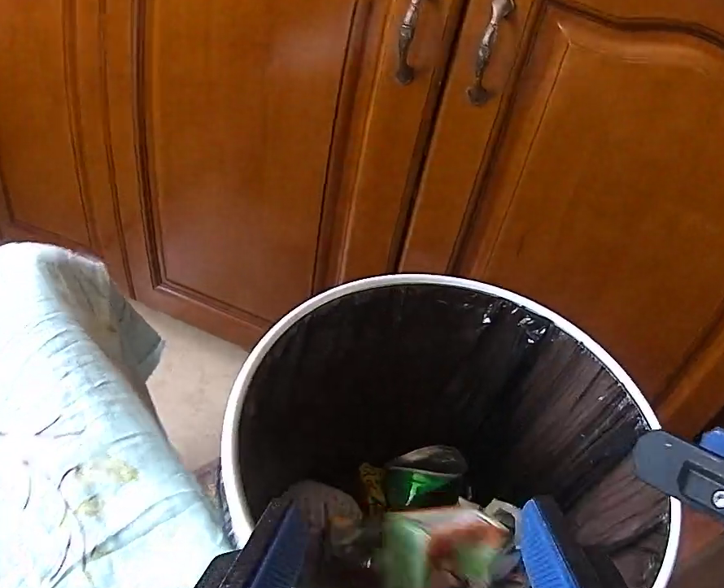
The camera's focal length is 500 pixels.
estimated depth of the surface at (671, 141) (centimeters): 37.8
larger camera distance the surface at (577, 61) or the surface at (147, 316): surface at (147, 316)
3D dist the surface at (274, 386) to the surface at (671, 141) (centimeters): 39.8
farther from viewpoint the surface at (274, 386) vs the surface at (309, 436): surface at (309, 436)
